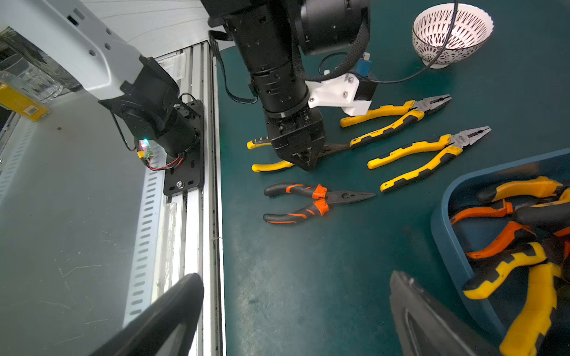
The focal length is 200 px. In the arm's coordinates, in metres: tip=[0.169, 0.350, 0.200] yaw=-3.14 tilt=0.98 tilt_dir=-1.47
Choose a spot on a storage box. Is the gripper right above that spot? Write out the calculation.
Storage box: at (444, 240)
Spot straight below the gripper: (313, 292)
Offset right in the image ≈ 0.150 m
Offset up in the image ≈ 0.049 m
Image right, in the arm's axes = (cos(yaw), sin(yaw)) = (cos(-3.14), sin(-3.14)) = (-1.000, -0.002)
Image up, in the arm's axes = (-sin(yaw), cos(yaw)) = (0.002, -1.000)
Move = offset right × image right + offset up × image up = 0.150 × (-1.000, -0.002) + 0.049 × (0.002, -1.000) = (-0.150, -0.049) m
Goal = tip + move = (0.169, 0.350) + (-0.150, -0.049) = (0.019, 0.301) m
Length of the move = √((-0.150)² + (-0.049)²) = 0.158 m
Lined up (within 0.02 m)? 0.158 ≥ 0.02, so no
